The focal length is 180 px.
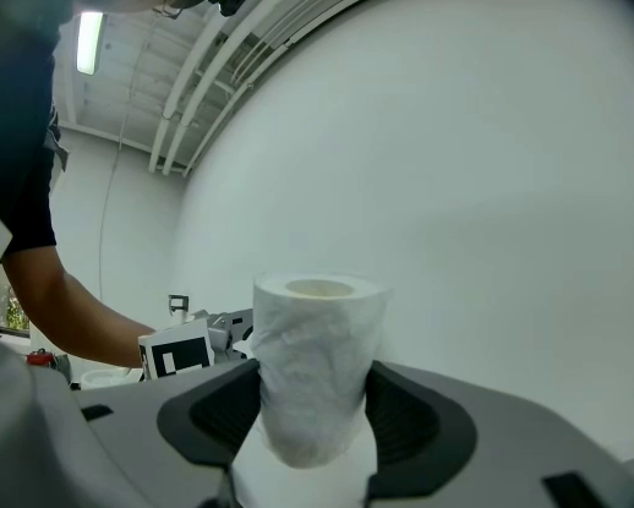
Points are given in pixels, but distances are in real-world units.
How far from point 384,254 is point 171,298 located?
4.203 ft

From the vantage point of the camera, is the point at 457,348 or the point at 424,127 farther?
the point at 424,127

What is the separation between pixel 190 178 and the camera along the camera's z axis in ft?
6.553

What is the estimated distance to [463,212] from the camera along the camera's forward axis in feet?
0.714

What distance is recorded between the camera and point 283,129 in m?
0.621

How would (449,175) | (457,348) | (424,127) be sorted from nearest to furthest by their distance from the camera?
(457,348), (449,175), (424,127)

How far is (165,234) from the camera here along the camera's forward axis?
1820mm

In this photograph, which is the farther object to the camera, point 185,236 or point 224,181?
point 185,236

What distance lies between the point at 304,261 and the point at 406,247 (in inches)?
8.38

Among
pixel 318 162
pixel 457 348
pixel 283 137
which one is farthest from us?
pixel 283 137

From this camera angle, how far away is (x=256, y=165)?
68.7 centimetres

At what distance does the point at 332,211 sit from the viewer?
378mm

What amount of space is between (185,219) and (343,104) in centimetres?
171.5

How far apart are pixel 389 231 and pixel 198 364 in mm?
313

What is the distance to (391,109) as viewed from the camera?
337mm

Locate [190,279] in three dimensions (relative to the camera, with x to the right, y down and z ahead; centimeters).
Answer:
(-80.5, 15.2, 102.1)

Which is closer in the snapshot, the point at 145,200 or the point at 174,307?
the point at 174,307

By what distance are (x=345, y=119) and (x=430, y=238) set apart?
37.6cm

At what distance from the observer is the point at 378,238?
29.7 centimetres

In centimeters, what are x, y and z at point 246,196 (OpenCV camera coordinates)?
(-26.9, -22.5, 67.5)

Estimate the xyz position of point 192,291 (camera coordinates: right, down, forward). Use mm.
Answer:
(-731, 213, 942)

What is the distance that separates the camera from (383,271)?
277mm

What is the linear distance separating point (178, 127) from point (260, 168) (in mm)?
1471
